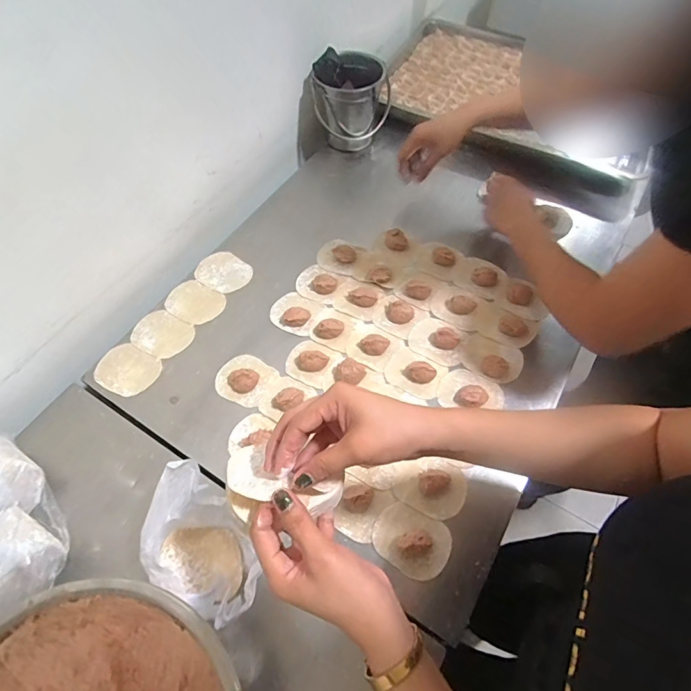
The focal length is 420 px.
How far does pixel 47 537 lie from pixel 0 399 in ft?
0.753

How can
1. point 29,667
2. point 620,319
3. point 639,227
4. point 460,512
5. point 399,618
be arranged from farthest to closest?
point 639,227 → point 460,512 → point 620,319 → point 29,667 → point 399,618

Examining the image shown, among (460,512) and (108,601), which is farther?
(460,512)

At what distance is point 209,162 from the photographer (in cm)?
71.2

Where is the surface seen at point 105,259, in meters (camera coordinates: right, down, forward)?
(-0.366, -0.131, 0.638)

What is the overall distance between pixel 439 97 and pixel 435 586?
942 millimetres

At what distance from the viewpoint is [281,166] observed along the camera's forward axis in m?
0.881

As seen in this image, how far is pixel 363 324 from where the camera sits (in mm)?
663

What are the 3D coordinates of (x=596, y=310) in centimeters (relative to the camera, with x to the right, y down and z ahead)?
(28.9, -4.0, 48.0)

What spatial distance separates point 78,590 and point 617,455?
1.582ft

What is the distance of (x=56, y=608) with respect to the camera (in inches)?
14.94

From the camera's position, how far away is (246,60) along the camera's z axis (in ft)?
2.327

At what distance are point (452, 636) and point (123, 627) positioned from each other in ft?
1.107

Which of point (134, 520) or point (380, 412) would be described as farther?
point (134, 520)

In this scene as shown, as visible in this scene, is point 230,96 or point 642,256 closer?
point 642,256

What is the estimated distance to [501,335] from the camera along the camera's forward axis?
64.7cm

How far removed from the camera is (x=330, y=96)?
2.623 ft

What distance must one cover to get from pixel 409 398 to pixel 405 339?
97 millimetres

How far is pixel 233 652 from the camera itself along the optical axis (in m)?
0.470

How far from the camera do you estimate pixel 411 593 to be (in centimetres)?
48.4

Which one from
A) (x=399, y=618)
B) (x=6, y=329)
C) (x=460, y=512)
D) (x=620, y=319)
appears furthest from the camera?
(x=6, y=329)

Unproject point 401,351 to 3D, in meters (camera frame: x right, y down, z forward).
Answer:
(0.085, 0.009, 0.634)

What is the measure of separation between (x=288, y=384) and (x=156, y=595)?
299mm
